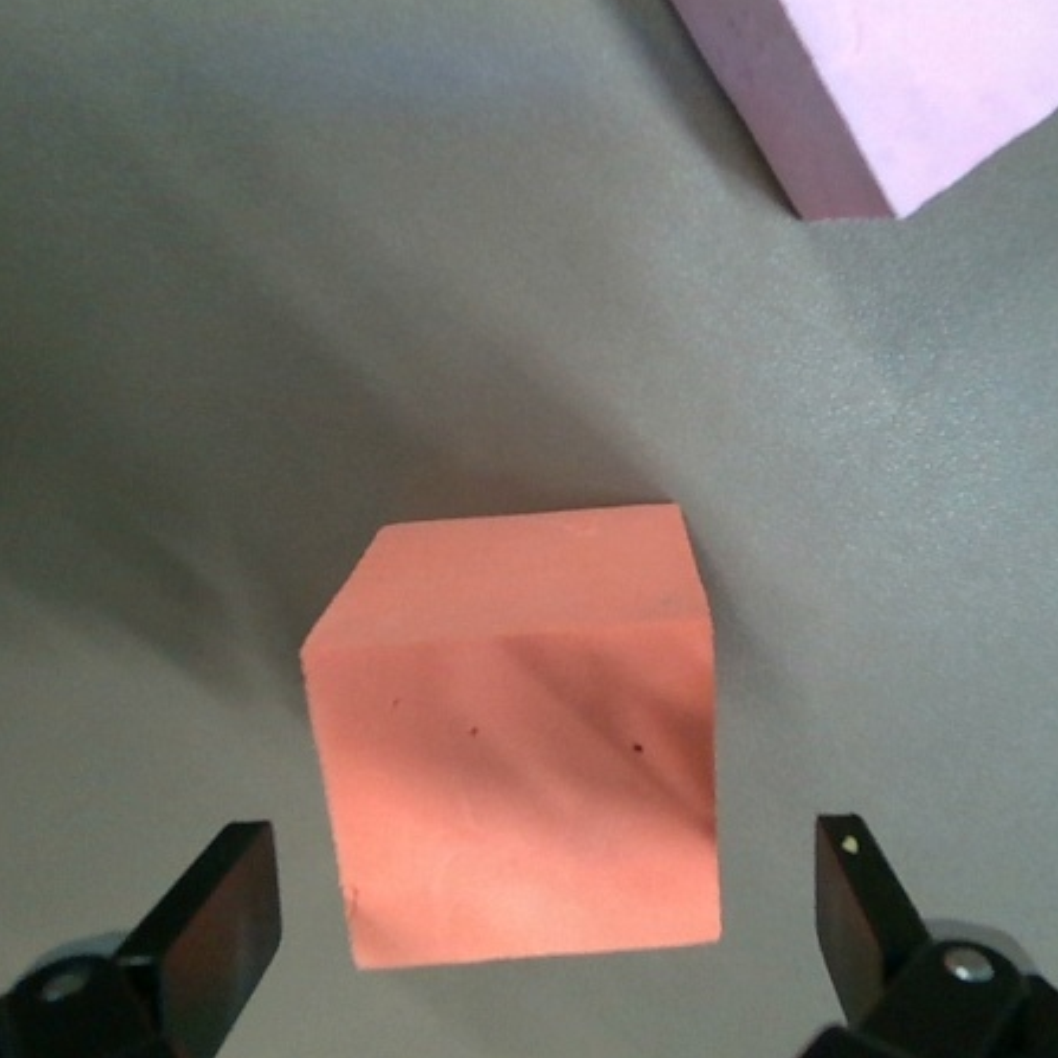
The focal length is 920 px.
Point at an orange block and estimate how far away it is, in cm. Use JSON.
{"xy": [521, 737], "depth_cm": 14.2}
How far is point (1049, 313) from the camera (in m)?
0.181
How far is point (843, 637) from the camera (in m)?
0.199
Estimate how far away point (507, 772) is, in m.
0.144
